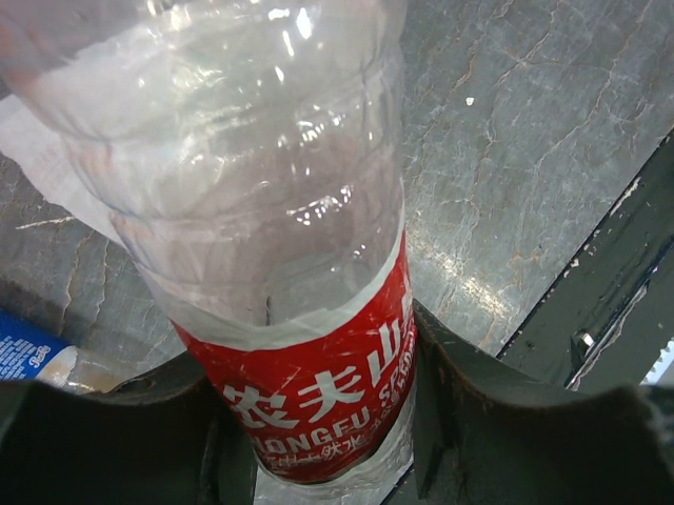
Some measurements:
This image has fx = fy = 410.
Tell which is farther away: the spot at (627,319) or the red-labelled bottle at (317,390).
The spot at (627,319).
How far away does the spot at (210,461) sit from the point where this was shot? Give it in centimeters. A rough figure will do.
7 cm.
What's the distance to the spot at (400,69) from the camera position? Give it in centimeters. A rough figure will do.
31 cm.
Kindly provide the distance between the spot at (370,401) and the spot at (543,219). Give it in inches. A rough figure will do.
12 in.
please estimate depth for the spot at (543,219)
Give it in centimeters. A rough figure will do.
33 cm.
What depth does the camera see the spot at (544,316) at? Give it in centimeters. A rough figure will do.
33 cm.
